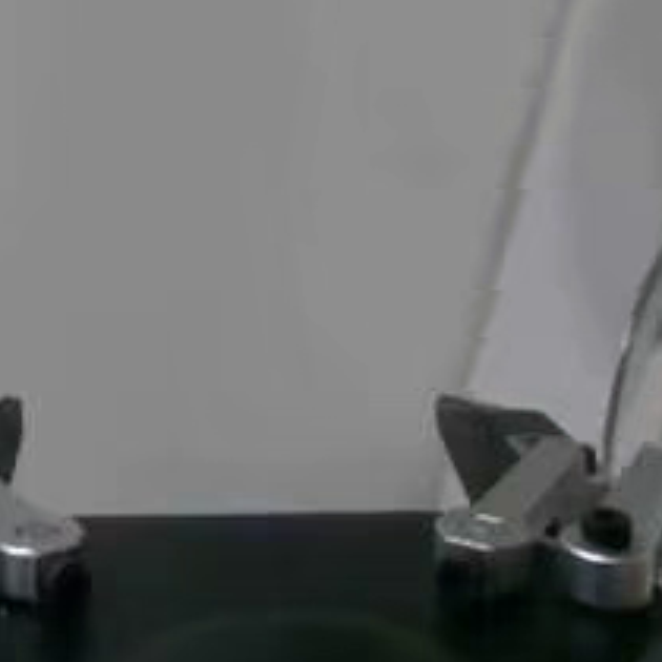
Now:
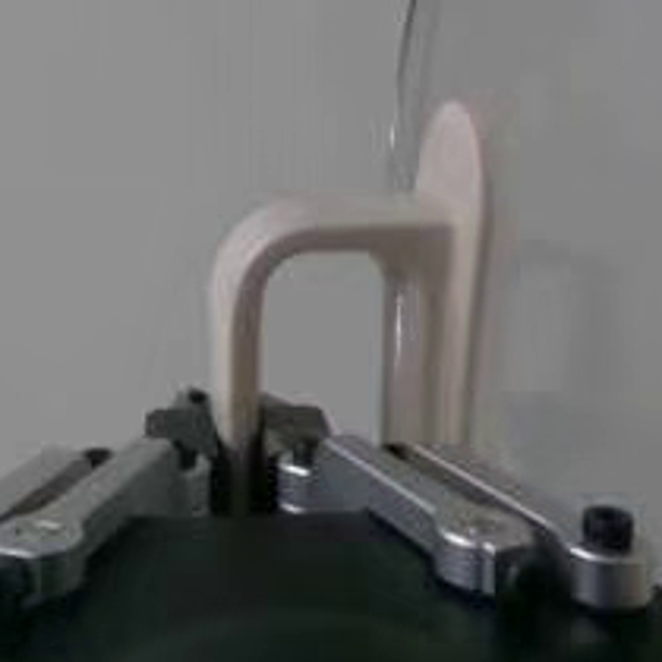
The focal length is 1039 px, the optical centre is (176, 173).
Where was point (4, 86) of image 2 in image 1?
out of view
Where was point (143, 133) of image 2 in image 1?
out of view
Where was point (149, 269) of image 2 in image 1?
out of view
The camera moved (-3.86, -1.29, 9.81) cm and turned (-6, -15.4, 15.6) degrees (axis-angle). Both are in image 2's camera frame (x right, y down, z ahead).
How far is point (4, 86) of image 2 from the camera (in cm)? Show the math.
Same point in image 1: out of view, so can't triangulate
Depth by eye ≈ 61.3 cm
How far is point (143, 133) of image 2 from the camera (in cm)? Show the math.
Same point in image 1: out of view, so can't triangulate
Depth by eye ≈ 61.0 cm
